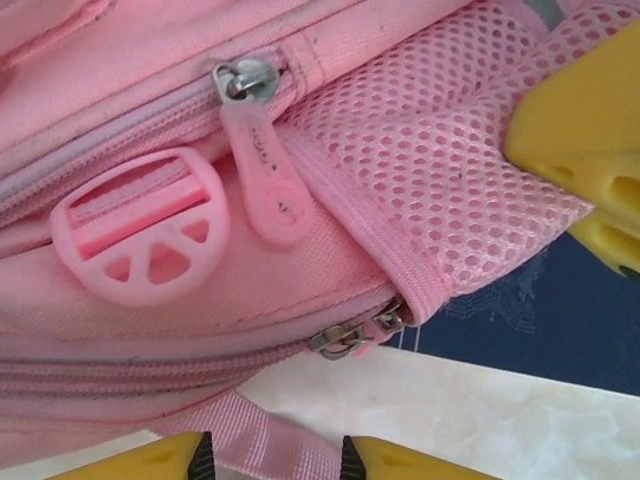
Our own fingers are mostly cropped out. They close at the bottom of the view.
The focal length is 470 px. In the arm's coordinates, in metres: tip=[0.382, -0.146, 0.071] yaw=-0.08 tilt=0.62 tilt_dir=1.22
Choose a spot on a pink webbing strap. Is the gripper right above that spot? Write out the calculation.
Pink webbing strap: pixel (259, 455)
Where the gripper would land: (248, 423)
Gap right in the picture ≈ 0.004 m
Gap up in the picture ≈ -0.010 m
Picture right, in the arm's axes = (cos(yaw), sin(yaw)) = (cos(-0.08), sin(-0.08)) = (0.997, -0.080)
Picture up, in the arm's axes = (-sin(yaw), cos(yaw)) = (0.080, 0.997)
Move = gap right · picture right + gap up · picture up = 0.004 · (0.997, -0.080) + (-0.010) · (0.080, 0.997) = (0.003, -0.010) m
Target = tip + move = (0.382, -0.146) + (0.003, -0.010) = (0.385, -0.156) m
Length of the move = √(0.003² + (-0.010)²) = 0.010 m
Lined up (within 0.02 m)? 0.010 < 0.02, so yes
